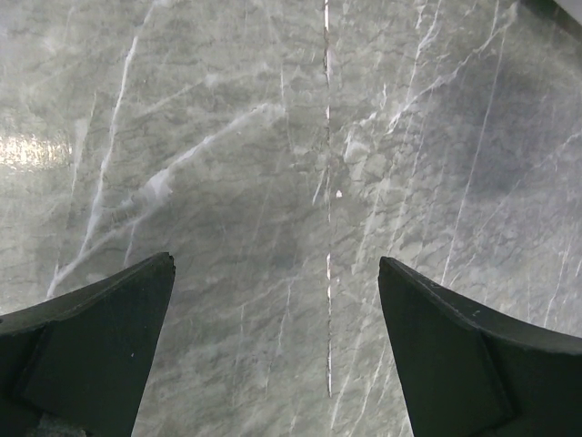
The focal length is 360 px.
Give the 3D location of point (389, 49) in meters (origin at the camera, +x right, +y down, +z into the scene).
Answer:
(0.076, -0.129, 0.267)

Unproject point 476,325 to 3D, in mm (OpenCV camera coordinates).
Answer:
(41, 23, 78)

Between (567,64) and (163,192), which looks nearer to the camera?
(163,192)

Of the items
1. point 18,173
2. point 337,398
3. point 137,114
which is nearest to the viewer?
point 18,173

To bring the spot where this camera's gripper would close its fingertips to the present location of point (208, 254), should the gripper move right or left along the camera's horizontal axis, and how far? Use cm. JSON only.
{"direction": "left", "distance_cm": 4.1}

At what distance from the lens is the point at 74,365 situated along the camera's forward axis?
8.2cm

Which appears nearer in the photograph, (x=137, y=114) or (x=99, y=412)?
(x=99, y=412)

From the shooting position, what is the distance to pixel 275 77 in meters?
0.220

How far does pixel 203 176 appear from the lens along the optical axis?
0.201 metres

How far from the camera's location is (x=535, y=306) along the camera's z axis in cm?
41.3

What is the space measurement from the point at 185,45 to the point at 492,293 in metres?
0.358

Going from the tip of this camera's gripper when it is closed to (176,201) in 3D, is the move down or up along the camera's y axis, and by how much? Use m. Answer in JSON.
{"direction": "up", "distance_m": 0.028}

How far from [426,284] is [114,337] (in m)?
0.093

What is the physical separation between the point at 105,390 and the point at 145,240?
10.2 centimetres

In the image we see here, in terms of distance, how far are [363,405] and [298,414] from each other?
0.062 metres

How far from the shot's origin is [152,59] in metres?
0.183

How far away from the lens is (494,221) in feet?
1.167

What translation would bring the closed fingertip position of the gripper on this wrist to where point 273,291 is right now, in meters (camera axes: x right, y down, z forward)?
(-0.005, 0.028, 0.080)

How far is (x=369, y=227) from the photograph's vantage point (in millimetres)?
268

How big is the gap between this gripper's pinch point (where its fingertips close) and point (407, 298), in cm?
5.8

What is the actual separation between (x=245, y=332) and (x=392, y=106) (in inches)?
7.72

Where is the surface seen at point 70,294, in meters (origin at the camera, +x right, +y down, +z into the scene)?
(-0.061, 0.020, 0.097)

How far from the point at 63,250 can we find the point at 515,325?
0.182 meters

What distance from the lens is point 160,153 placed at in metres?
0.188

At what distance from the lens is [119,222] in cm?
18.0

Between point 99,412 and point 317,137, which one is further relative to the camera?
point 317,137

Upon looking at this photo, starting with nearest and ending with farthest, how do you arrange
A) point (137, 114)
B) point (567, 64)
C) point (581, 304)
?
1. point (137, 114)
2. point (567, 64)
3. point (581, 304)
